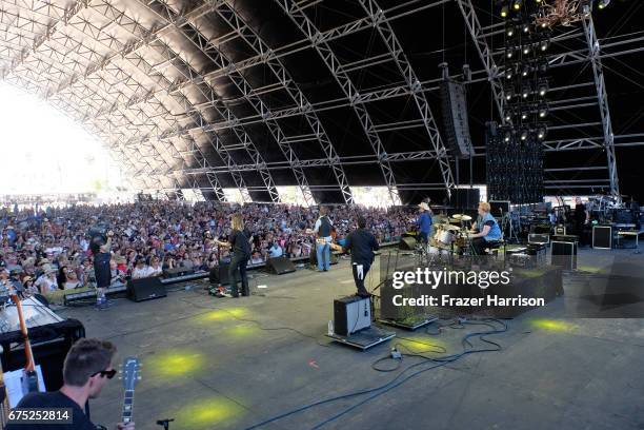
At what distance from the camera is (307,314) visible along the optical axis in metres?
7.32

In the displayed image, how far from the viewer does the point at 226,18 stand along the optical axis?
22.2 meters

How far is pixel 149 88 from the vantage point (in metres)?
33.9

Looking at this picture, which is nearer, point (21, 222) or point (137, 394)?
point (137, 394)

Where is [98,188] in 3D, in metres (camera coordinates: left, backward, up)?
(35.98, -65.06, 4.32)

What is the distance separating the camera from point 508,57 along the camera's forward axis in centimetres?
1491

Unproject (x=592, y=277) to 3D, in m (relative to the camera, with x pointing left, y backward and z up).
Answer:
(-6.43, -9.59, -1.49)

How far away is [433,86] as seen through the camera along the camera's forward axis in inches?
802

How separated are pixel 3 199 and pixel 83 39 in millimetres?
31169

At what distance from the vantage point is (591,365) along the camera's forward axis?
16.1 ft

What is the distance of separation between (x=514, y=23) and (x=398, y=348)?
13.5 metres

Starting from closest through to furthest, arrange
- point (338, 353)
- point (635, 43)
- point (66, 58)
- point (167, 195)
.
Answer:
1. point (338, 353)
2. point (635, 43)
3. point (66, 58)
4. point (167, 195)

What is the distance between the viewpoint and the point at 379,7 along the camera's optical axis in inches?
715

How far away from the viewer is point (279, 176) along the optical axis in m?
31.9

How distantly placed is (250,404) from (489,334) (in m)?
3.81

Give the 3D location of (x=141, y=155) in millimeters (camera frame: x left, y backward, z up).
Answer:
(19819, -44406, 6529)

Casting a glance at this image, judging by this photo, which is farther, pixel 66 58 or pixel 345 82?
pixel 66 58

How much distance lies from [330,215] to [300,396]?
17.4 m

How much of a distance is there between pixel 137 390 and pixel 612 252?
14362 mm

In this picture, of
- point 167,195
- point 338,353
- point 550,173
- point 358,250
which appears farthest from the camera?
point 167,195

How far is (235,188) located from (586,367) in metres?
33.7

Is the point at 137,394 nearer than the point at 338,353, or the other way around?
the point at 137,394

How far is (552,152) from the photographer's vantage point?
20.0 m
